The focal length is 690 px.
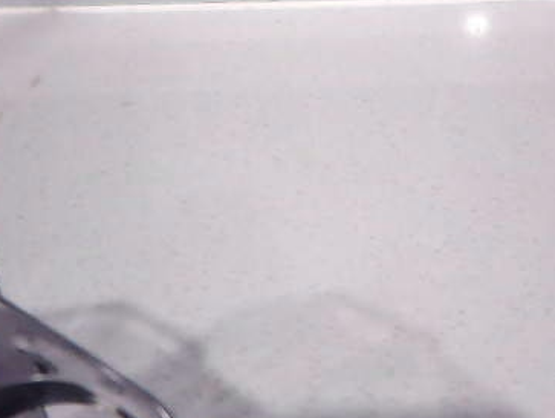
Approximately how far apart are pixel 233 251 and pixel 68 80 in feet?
0.447

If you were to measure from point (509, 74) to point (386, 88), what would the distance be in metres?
0.057

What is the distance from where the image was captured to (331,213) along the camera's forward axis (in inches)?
9.83

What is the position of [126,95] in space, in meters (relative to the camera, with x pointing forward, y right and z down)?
(0.313, -0.066, -0.050)

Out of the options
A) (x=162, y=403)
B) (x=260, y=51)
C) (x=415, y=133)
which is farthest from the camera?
(x=260, y=51)

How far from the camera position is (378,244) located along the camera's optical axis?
0.237 metres

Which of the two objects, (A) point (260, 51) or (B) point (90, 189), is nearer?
(B) point (90, 189)

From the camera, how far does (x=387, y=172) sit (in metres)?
0.264

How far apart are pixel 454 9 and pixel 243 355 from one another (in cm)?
22.8

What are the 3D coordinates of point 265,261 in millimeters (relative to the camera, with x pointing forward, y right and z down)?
(235, -4, 18)

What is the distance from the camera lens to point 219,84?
31.5 centimetres

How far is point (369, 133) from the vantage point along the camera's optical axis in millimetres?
282

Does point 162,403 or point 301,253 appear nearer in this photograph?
point 162,403

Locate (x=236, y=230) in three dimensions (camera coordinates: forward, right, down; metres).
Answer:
(0.247, -0.014, 0.008)

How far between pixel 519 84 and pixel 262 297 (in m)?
0.160

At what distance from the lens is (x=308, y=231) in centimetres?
24.4

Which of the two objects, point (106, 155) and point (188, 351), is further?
point (106, 155)

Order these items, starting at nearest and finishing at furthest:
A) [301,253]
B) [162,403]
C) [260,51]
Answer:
[162,403] → [301,253] → [260,51]

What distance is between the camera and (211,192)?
0.262 meters

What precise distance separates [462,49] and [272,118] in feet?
0.333

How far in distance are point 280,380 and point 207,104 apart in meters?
0.143

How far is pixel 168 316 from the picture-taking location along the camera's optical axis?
22.1 centimetres

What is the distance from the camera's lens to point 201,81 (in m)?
0.317
